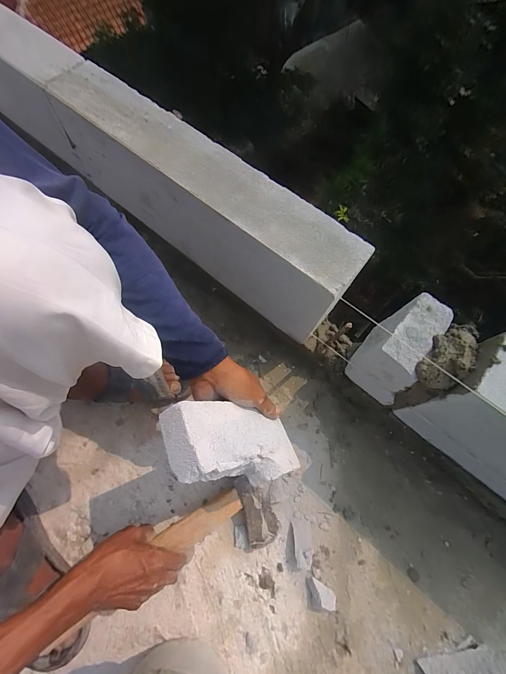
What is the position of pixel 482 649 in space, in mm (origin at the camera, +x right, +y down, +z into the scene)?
(334, 457, 453)

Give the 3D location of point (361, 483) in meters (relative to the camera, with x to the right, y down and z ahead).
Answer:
(0.186, 0.252, 0.523)

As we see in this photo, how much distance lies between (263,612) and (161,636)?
154 millimetres

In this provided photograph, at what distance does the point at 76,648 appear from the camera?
0.406 metres

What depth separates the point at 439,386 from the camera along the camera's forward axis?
1.293ft

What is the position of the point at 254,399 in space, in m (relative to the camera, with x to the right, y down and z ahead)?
(0.001, 0.079, 0.377)

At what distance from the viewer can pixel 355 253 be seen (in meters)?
0.403

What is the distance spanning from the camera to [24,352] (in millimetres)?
169

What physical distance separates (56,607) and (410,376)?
49.3cm

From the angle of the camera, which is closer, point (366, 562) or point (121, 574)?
point (121, 574)

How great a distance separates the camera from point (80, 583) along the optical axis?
1.084 ft

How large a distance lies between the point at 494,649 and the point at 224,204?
0.762m

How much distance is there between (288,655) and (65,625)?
322 millimetres

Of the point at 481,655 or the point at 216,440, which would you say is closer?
the point at 216,440

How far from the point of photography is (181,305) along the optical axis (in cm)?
35.4

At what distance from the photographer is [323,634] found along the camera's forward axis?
454 mm

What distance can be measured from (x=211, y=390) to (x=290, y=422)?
234 millimetres

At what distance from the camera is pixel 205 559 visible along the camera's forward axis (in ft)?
1.536

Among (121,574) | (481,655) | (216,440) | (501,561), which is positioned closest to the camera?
(216,440)

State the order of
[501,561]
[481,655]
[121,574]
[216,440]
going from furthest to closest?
[501,561], [481,655], [121,574], [216,440]

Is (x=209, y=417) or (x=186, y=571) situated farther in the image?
(x=186, y=571)

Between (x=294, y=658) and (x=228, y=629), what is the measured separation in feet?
0.336

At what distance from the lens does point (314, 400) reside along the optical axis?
1.850 feet
